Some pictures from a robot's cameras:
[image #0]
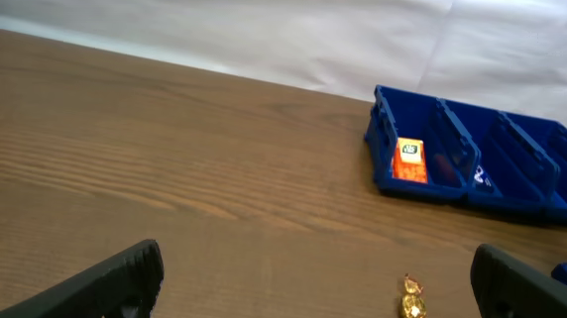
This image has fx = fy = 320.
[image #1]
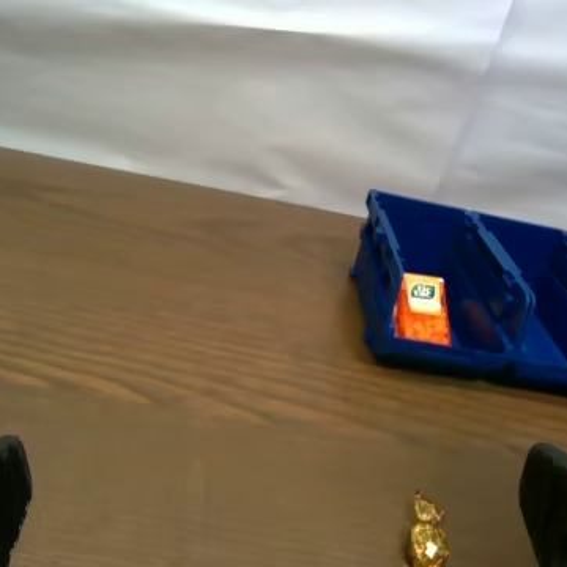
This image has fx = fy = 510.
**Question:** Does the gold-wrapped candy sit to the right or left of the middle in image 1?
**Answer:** right

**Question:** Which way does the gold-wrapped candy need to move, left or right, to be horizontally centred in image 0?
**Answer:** left

